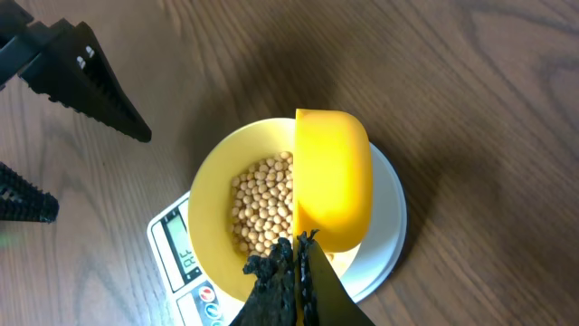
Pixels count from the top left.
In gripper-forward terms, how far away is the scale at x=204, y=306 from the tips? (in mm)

roughly 99 millimetres

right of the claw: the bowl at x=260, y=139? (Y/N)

N

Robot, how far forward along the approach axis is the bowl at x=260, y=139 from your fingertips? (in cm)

roughly 12.8 centimetres

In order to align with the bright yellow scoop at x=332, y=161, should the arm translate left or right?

right

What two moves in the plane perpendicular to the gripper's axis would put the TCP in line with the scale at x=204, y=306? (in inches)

left by 2.7 inches, then down by 5.5 inches

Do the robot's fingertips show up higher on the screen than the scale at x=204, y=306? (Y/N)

Y

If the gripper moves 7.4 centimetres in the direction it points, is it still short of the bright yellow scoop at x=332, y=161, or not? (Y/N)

N

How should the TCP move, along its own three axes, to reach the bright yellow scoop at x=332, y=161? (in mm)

right by 18 millimetres, then up by 23 millimetres, then forward by 34 millimetres

